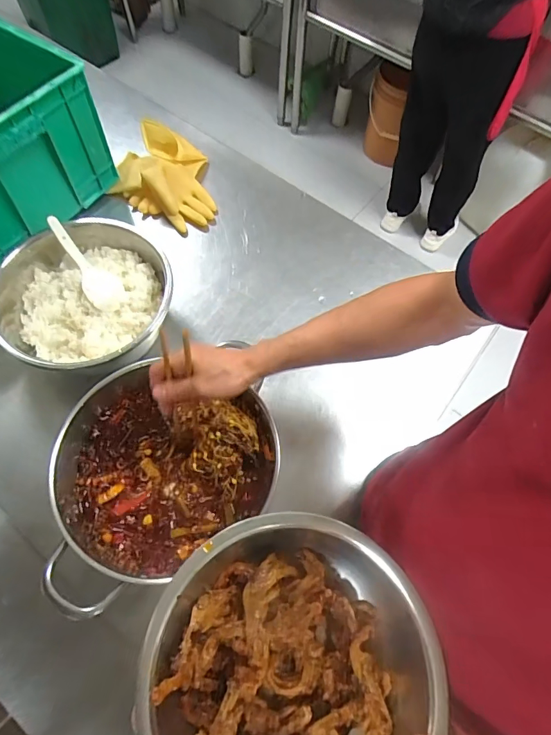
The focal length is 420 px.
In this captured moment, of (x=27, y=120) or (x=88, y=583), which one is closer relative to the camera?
(x=88, y=583)

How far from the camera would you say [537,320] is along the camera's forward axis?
0.275 m

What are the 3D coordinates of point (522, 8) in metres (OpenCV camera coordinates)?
(0.770, -1.121, 1.303)

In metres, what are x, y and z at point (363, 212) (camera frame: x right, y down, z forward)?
(0.452, -0.791, 2.139)

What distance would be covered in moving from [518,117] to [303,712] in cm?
204.9

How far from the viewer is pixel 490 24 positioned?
132.5 centimetres

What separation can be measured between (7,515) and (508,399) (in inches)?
26.10

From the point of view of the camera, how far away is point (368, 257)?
2.762ft

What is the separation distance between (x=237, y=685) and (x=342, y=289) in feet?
2.097

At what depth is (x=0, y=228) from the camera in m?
0.729

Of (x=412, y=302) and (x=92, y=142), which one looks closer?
(x=412, y=302)

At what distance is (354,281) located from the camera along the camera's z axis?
0.821 m

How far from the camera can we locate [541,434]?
10.86 inches

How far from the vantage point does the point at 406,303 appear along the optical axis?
445 millimetres

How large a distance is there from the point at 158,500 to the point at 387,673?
352 millimetres

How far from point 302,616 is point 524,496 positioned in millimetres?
234

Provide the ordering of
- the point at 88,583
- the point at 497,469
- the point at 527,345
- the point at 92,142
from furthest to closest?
the point at 92,142
the point at 88,583
the point at 497,469
the point at 527,345

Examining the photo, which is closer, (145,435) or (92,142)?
(145,435)

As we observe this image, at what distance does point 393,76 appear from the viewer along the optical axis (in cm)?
184.4

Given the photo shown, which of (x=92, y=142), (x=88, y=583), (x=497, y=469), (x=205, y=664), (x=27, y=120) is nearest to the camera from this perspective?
(x=497, y=469)

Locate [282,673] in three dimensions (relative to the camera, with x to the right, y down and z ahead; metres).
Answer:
(0.007, 0.291, 0.398)

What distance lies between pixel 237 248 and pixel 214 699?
702mm

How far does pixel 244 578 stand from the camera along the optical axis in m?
0.428
